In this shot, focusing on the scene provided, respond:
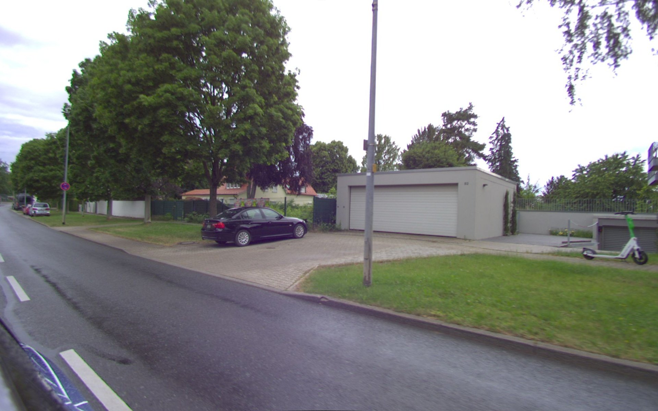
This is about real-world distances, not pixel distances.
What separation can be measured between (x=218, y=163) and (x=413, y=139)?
4253 centimetres

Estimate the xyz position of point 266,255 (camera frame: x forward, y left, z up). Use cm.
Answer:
(1085, 182, -159)

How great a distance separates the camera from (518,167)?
53.8 metres

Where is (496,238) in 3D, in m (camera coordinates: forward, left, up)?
(17.12, -8.65, -1.68)

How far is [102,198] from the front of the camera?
93.7 feet

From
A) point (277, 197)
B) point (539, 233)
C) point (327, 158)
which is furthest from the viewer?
point (327, 158)

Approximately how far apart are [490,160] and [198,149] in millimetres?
49074

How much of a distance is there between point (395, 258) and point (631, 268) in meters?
4.92

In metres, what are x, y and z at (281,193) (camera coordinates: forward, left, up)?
(55.53, 6.92, 1.73)

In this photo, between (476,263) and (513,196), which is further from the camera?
(513,196)

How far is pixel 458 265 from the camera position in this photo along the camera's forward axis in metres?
7.81

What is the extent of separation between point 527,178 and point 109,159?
40.0 metres

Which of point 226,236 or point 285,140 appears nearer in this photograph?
point 226,236

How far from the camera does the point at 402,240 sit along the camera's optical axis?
14.4 meters

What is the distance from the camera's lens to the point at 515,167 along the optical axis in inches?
2115

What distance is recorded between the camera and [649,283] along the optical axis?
5.44 metres

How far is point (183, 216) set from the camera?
30.2 m

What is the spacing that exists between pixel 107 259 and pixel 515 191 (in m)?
20.1

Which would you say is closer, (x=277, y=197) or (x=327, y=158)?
(x=277, y=197)

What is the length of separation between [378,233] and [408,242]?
3830 mm

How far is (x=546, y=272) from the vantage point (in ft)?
21.6

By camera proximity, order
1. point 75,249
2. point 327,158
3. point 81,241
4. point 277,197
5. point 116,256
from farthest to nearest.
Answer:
point 327,158
point 277,197
point 81,241
point 75,249
point 116,256

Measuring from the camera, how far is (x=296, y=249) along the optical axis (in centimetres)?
1214
